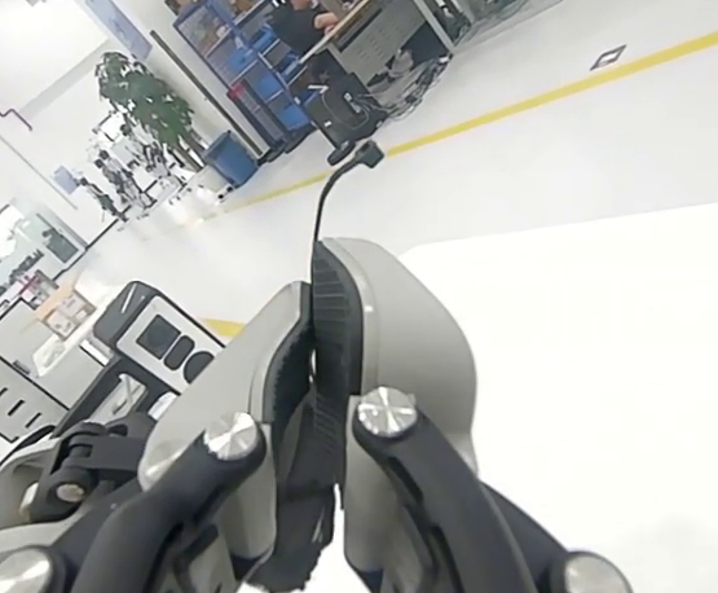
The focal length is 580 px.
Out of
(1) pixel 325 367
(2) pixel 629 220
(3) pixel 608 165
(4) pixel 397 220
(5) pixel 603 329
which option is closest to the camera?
(1) pixel 325 367

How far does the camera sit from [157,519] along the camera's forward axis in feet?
0.24

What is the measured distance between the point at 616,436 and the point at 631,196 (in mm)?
1553

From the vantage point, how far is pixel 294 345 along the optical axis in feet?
0.35

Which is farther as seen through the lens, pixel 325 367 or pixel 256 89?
pixel 256 89

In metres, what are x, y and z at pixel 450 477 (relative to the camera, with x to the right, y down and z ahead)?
(0.012, 0.024, 0.081)

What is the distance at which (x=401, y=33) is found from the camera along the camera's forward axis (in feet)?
13.47

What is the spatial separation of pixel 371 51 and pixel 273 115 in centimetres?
109.8

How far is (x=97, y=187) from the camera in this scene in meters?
5.82

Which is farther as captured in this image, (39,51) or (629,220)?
(39,51)

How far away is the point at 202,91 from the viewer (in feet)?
14.67

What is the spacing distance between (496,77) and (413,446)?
11.367 feet

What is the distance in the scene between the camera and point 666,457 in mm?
385

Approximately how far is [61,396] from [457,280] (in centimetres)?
327.4

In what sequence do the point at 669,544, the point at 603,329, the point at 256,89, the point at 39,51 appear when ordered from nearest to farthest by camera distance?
the point at 669,544 < the point at 603,329 < the point at 256,89 < the point at 39,51

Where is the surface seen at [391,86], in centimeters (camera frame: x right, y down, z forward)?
(21.6, -155.7, 421.5)

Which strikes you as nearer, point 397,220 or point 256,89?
point 397,220

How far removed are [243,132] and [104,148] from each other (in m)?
1.94

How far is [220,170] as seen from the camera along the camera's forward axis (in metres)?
5.15

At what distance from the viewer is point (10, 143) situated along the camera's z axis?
5873 millimetres

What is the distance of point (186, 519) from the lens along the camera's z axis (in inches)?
3.01

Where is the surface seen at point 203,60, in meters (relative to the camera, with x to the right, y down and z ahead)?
(-1.239, -1.866, 4.362)

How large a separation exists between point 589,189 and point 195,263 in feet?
10.42
